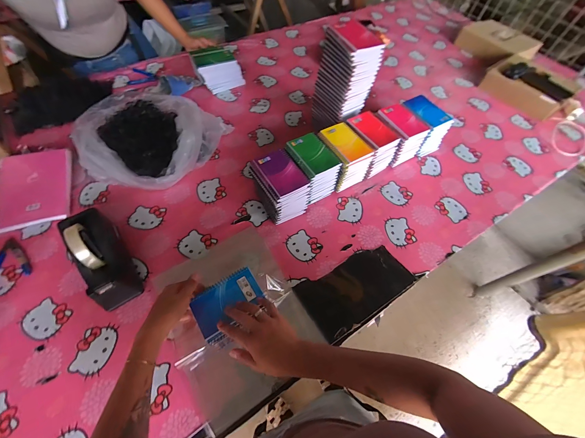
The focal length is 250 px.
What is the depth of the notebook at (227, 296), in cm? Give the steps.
Edges: (197, 324), (260, 287)
Physical span ≈ 14.5 cm
Span in pixels = √((260 - 197)² + (324 - 287)²) = 73 px
Depth = focal length · physical span / span in pixels = 250 · 14.5 / 73 = 49.7 cm
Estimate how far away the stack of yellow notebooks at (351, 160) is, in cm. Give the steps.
Edges: (340, 122), (359, 182)
Physical span ≈ 17.6 cm
Span in pixels = √((359 - 340)² + (182 - 122)²) = 63 px
Depth = focal length · physical span / span in pixels = 250 · 17.6 / 63 = 69.8 cm
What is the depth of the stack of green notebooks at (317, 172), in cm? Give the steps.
Edges: (304, 135), (329, 194)
Physical span ≈ 17.4 cm
Span in pixels = √((329 - 304)² + (194 - 135)²) = 64 px
Depth = focal length · physical span / span in pixels = 250 · 17.4 / 64 = 68.0 cm
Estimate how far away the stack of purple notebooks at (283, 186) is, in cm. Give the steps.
Edges: (269, 153), (297, 216)
Physical span ≈ 17.4 cm
Span in pixels = √((297 - 269)² + (216 - 153)²) = 69 px
Depth = focal length · physical span / span in pixels = 250 · 17.4 / 69 = 63.0 cm
